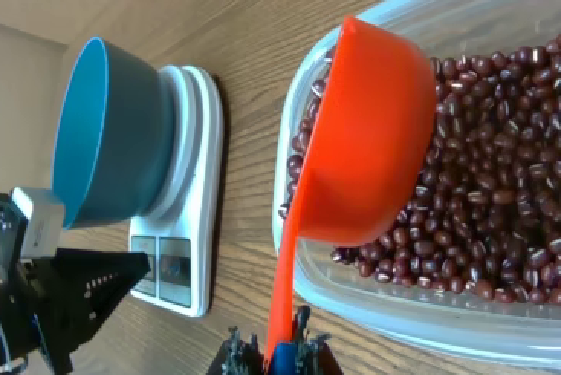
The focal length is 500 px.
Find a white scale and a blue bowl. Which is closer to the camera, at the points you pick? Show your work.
White scale: at (170, 233), depth ≈ 43.2 cm
Blue bowl: at (113, 147), depth ≈ 36.3 cm
Compare the depths: 36.3 < 43.2
Closer: blue bowl
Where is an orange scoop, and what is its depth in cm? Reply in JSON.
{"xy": [375, 123], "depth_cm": 12.9}
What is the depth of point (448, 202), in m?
0.192
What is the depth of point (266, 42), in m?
0.397
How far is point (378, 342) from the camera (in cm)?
25.7
